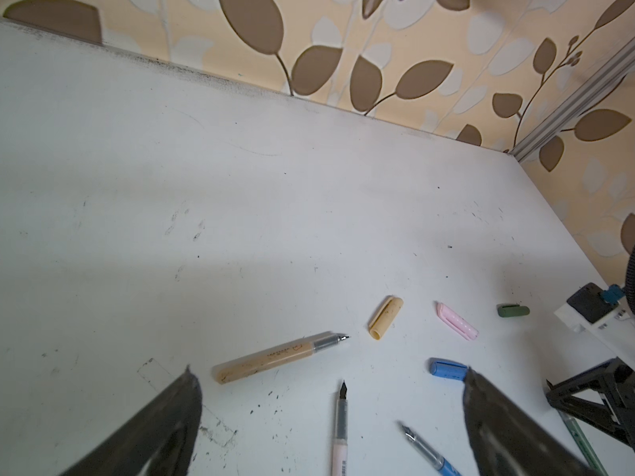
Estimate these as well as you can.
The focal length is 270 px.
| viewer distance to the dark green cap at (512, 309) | 36.9 centimetres. |
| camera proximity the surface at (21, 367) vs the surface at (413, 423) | The surface at (21, 367). |
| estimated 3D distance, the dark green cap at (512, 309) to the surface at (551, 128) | 58.0 centimetres. |
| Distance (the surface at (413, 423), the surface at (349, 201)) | 25.7 centimetres. |
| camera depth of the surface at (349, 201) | 38.2 centimetres. |
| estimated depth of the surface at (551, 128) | 66.5 centimetres. |
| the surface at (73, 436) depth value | 17.9 centimetres. |
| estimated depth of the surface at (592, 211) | 60.4 centimetres. |
